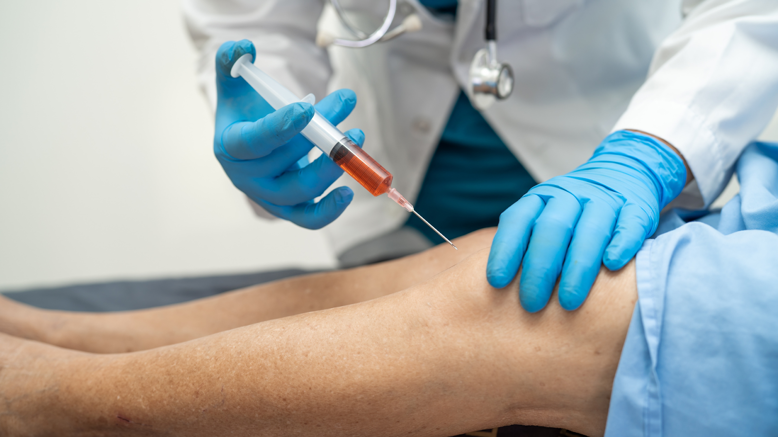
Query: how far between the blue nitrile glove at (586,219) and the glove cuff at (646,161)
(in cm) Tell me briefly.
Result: My estimate is 13.0 centimetres.
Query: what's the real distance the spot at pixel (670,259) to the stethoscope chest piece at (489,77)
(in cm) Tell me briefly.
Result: approx 27.6 centimetres
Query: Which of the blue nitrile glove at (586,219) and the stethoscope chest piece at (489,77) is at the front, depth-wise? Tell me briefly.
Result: The blue nitrile glove, I think.
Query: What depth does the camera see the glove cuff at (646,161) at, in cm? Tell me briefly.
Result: The camera is 51.0 centimetres from the glove cuff at (646,161).
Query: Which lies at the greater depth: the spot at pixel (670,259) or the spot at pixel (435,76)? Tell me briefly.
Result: The spot at pixel (435,76) is the farther one.
